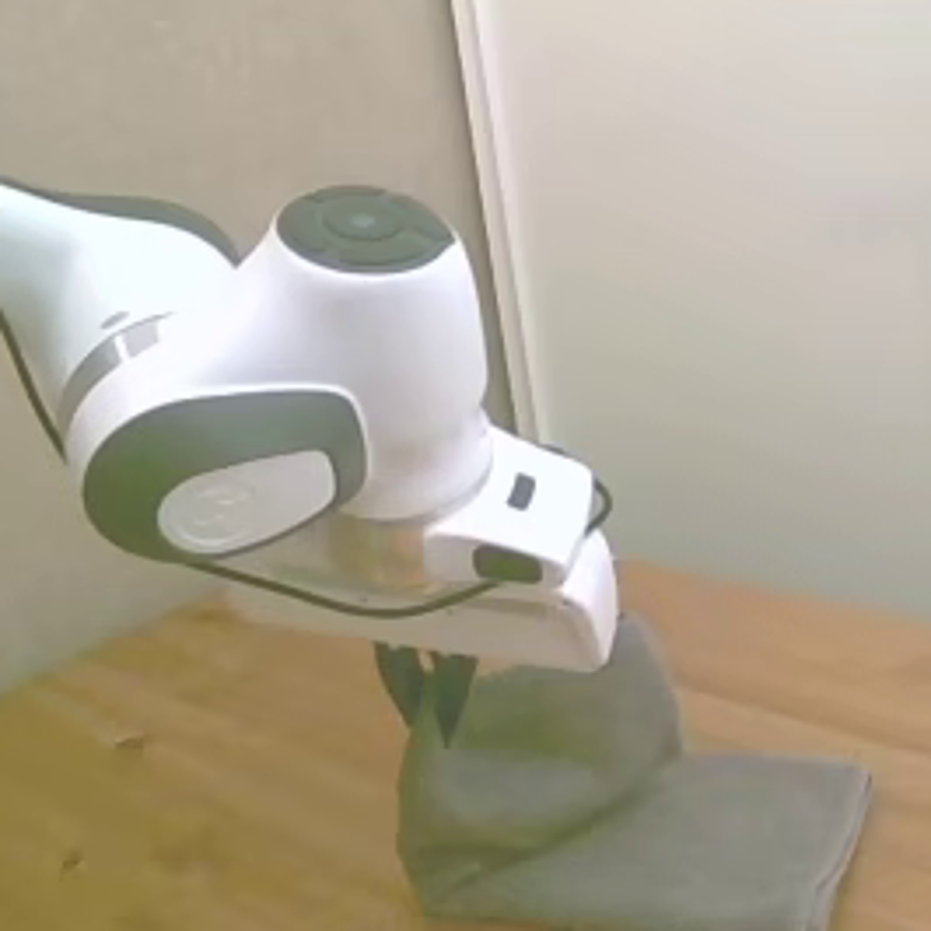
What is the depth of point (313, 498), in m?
0.550
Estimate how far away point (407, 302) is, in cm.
53.7
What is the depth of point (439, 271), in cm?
54.4
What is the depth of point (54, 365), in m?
0.570
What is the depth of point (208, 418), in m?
0.518
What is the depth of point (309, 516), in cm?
55.4
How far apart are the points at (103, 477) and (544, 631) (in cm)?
23.7
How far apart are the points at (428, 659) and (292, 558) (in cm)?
9.4
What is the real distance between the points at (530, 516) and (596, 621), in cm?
6.6
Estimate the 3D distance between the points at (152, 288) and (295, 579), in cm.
18.4
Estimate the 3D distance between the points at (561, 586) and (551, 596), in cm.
1.8
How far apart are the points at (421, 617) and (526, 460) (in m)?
0.102
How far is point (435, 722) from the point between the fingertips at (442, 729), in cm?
1.0
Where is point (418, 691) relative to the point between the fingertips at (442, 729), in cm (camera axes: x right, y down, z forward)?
-0.9, -3.1, -3.9
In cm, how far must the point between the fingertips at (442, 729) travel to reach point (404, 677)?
6.2
